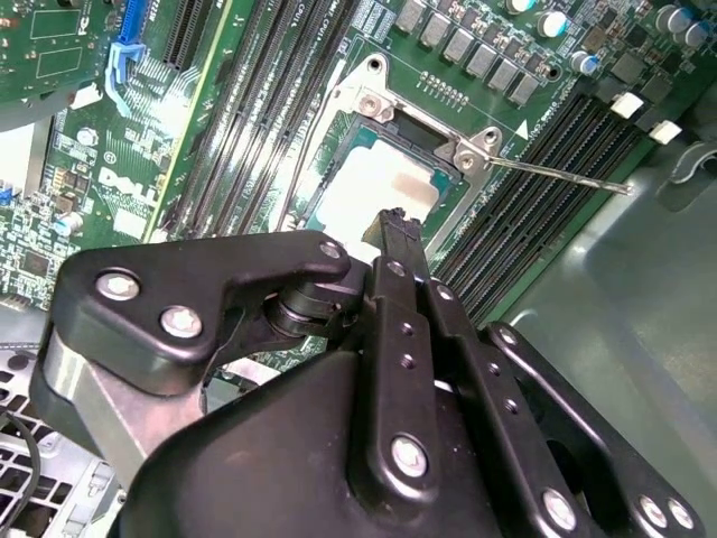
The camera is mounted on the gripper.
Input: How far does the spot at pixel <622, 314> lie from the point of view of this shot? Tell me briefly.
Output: It's roughly 0.172 m from the lens.
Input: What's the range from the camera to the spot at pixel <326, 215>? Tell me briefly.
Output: 0.194 m or so.
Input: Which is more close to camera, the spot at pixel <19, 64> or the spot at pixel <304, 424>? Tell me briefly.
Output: The spot at pixel <304, 424>, it seems.
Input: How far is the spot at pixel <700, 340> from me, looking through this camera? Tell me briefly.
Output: 0.141 m from the camera.
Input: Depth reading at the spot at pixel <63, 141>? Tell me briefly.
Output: Somewhere near 0.187 m.
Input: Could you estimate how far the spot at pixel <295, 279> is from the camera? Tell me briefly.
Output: 0.103 m or so.
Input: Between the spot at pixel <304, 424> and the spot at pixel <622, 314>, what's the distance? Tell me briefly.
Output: Straight line: 0.153 m.
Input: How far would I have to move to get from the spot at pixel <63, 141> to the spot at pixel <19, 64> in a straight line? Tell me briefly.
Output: Just about 0.080 m.
